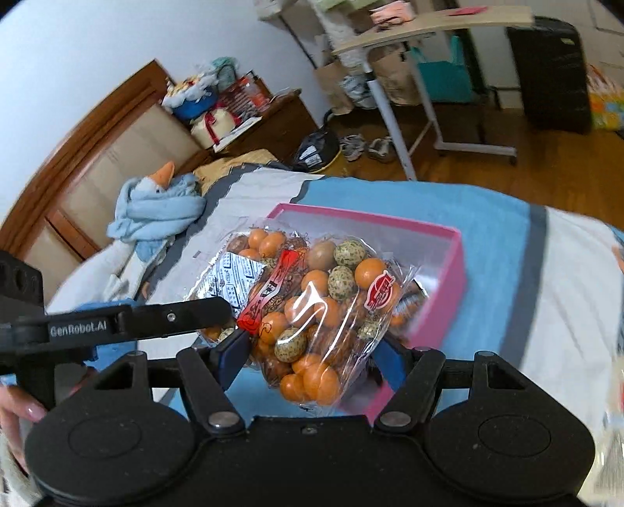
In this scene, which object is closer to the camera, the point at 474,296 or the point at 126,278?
the point at 474,296

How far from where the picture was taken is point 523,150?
35.27 inches

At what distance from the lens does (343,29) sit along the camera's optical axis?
2.961 ft

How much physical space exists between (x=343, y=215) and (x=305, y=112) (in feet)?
3.458

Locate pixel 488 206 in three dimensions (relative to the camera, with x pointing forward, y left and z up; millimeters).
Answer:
(345, -251, 90)

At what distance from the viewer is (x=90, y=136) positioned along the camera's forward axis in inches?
34.66

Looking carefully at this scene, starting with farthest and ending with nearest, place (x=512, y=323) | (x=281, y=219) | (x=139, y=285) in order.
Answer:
1. (x=139, y=285)
2. (x=281, y=219)
3. (x=512, y=323)

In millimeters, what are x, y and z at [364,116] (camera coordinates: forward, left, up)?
(1636, -351, 981)

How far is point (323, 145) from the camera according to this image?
1069mm

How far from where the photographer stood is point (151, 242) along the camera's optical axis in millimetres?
838

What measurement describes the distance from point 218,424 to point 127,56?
153.1cm

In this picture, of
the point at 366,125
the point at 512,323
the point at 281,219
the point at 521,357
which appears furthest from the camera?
the point at 366,125

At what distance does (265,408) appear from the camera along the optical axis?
13.02 inches

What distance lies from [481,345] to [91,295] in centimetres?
104.7

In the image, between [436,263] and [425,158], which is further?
[425,158]

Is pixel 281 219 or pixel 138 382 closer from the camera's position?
pixel 138 382

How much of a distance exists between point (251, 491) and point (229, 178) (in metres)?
0.982

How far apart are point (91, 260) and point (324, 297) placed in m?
1.021

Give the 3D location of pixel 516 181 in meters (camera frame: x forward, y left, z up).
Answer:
(0.844, -0.773, 0.335)

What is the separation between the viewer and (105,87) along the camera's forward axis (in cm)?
85.5

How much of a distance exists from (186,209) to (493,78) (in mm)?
1521

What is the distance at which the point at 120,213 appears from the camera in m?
0.796

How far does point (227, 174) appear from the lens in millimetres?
954
